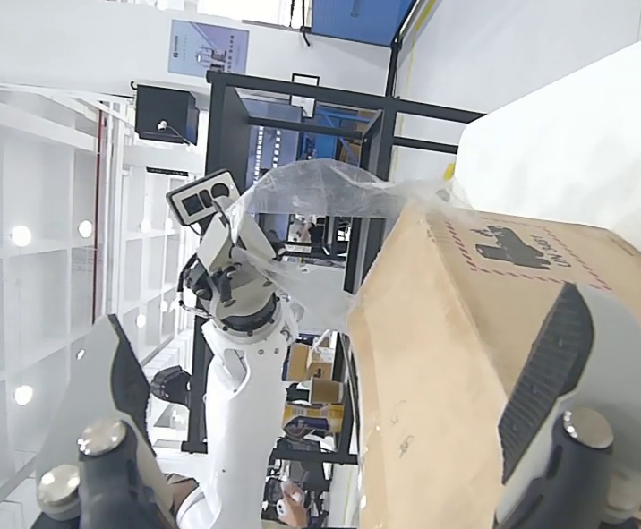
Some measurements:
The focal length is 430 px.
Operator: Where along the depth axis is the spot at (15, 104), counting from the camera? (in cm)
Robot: 422.9 centimeters.
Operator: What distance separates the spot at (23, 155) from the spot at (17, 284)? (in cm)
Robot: 129.3 centimeters.
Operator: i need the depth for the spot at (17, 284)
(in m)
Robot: 4.602 meters.
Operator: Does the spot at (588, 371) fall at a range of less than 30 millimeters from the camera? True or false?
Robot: False.
